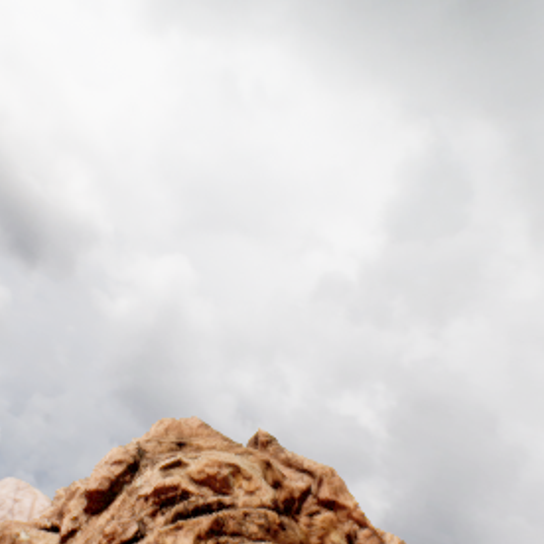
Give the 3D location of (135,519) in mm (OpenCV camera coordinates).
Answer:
(-7224, 13251, 31049)

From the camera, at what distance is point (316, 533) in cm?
3663

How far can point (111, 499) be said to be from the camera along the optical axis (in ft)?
109

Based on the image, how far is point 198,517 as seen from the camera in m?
31.3

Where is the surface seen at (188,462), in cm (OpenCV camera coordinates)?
(-485, 1109, 3401)

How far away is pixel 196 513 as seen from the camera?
3176 cm

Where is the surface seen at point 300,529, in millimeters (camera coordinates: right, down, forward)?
(1419, 15588, 36388)

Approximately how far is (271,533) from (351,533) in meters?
6.70

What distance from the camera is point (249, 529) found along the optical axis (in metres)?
32.4

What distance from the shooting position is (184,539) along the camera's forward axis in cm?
3002

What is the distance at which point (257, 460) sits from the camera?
37.8 m

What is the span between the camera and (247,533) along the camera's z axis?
32123mm

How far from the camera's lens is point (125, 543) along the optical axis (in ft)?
99.2
